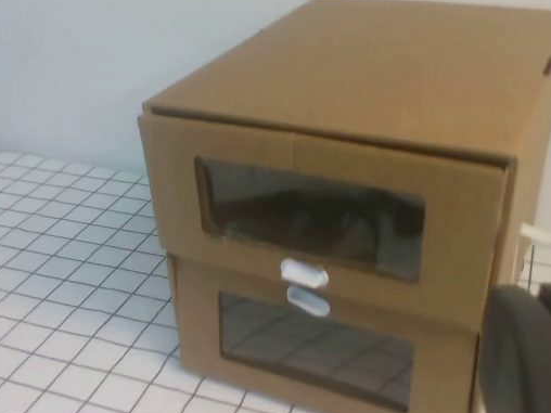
Report the depth value at the spot at [325, 327]. In cm, please. No need to be exact. Number only.
55
how far between the spot at [123, 204] and the spot at [61, 234]
In cm, please. No need to be exact. Number only.
10
What's the depth to the plain pale wall at [72, 27]? In cm, please. No need to be exact. Number only. Don't guess: give "None" if it isn't shown.
91
